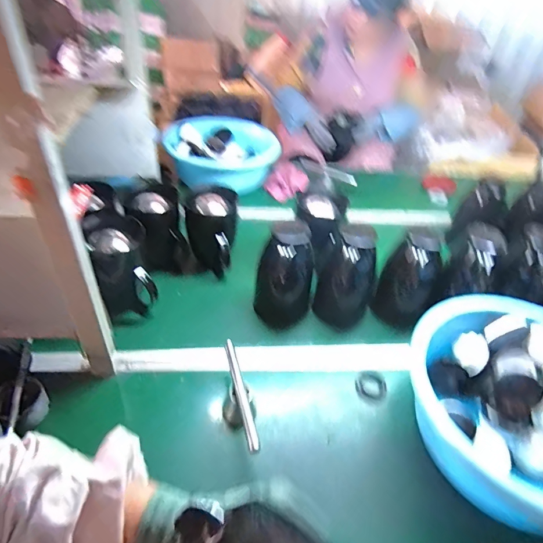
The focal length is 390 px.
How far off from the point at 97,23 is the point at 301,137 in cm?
85.5

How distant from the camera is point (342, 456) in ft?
2.161

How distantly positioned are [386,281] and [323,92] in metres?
0.945

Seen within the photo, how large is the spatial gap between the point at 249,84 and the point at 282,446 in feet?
7.540

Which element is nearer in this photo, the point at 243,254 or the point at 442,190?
the point at 243,254

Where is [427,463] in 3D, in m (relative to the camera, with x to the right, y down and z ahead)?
(0.258, 0.317, 0.641)

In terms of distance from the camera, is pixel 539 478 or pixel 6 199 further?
pixel 539 478

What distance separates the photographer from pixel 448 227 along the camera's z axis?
1113 millimetres

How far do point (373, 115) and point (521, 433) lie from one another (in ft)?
4.008

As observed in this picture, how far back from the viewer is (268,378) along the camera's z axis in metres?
0.730

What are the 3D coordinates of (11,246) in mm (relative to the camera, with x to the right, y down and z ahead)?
(-365, -35, 553)

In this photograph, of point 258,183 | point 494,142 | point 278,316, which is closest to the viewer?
point 278,316

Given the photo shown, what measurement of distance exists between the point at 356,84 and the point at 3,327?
1.338m

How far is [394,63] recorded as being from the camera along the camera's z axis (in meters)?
1.346

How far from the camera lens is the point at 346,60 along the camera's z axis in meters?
1.373

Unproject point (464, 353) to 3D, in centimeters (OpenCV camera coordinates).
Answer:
(36.9, 15.7, 74.0)

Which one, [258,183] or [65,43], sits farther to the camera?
[65,43]

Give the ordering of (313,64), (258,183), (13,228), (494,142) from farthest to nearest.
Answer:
1. (494,142)
2. (313,64)
3. (258,183)
4. (13,228)

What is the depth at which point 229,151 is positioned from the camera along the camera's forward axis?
1.148 metres

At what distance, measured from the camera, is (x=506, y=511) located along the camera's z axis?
0.554m

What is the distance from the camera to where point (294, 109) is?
1409mm

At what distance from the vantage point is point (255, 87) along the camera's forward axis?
2.446 m

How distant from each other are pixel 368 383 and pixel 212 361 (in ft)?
1.011
